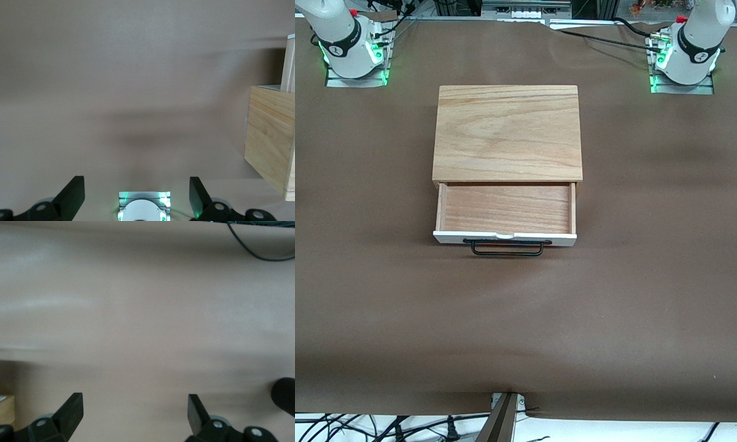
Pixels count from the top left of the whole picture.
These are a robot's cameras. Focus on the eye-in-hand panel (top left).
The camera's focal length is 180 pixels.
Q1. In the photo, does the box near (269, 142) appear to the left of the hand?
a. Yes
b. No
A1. b.

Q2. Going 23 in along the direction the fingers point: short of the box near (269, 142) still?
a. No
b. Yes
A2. a.

